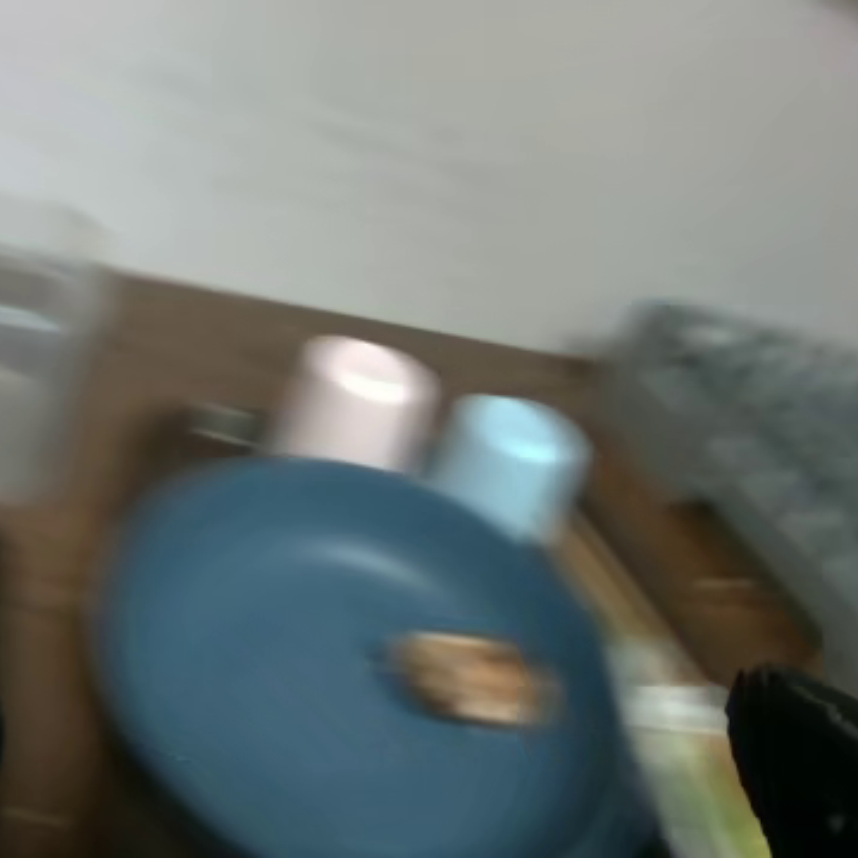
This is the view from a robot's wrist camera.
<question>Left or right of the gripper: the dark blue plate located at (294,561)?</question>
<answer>left</answer>
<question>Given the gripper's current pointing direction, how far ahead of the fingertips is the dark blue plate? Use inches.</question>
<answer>8.5 inches</answer>
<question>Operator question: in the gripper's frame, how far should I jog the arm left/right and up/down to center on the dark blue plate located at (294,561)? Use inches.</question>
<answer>left 1.4 inches, down 5.2 inches</answer>
